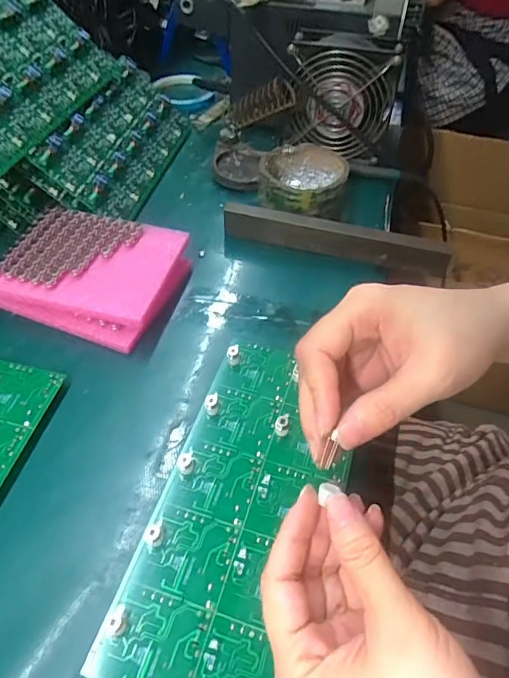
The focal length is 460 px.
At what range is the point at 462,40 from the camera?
3.162ft

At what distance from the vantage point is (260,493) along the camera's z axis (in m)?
0.292

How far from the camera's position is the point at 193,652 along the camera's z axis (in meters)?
0.236

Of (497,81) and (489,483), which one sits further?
(497,81)

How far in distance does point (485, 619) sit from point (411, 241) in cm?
29.7

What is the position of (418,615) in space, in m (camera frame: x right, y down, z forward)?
(0.063, 0.106, 0.177)

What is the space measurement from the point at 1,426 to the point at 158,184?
311 mm

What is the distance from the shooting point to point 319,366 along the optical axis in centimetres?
22.3

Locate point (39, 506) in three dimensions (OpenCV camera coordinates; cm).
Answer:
(-13.4, 10.4, 28.7)

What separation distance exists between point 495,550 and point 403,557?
9.6 cm

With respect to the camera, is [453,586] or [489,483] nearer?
[453,586]

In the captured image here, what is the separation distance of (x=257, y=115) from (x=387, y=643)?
1.670 feet

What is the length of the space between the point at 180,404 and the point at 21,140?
275mm

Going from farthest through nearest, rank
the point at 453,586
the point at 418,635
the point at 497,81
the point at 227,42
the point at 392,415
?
the point at 497,81, the point at 227,42, the point at 453,586, the point at 392,415, the point at 418,635

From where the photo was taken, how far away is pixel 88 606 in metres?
0.256

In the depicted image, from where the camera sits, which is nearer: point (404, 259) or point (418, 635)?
point (418, 635)

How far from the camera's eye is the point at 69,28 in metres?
0.475

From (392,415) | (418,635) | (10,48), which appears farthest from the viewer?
(10,48)

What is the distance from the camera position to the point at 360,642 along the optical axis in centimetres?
18.4

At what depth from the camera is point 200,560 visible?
0.869 ft

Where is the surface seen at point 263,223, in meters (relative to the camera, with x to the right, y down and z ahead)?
(0.008, -0.112, 0.449)

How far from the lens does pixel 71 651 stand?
9.55 inches

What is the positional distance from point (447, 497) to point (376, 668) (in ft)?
0.885
